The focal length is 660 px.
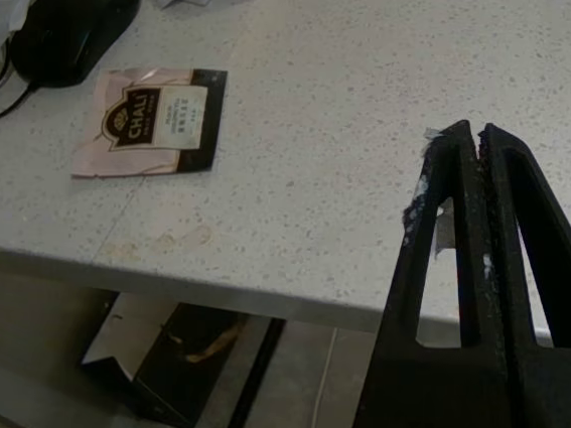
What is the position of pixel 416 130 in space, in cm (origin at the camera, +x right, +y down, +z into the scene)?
(8.8, -5.5, 42.5)

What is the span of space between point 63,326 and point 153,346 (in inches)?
5.03

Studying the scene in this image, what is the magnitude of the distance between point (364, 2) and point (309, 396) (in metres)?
0.865

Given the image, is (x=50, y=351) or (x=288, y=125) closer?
(x=288, y=125)

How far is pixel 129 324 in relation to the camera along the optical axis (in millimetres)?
1050

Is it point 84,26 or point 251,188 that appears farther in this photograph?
point 84,26

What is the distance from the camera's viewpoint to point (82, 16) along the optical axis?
19.41 inches

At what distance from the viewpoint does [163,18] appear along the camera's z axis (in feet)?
1.712

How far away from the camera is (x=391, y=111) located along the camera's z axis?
17.22 inches

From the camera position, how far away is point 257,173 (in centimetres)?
42.7

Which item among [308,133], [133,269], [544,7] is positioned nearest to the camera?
[133,269]

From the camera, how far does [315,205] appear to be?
40.6 centimetres

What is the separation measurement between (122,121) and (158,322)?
64.5cm

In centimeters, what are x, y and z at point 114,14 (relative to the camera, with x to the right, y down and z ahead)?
(-12.1, -14.7, 50.6)

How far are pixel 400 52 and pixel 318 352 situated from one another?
87.2 centimetres

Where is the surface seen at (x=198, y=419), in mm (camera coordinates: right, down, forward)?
(-141, 360, 1230)

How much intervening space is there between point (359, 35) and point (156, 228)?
20.1 cm

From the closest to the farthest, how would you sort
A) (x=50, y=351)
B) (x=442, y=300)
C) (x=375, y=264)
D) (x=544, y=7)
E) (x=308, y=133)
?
(x=442, y=300) < (x=375, y=264) < (x=308, y=133) < (x=544, y=7) < (x=50, y=351)

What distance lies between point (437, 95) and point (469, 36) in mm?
64

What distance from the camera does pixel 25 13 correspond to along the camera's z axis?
47.9 cm

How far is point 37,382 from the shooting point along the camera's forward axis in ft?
3.374

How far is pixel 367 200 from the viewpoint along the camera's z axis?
402 millimetres

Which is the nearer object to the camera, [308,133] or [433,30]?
[308,133]
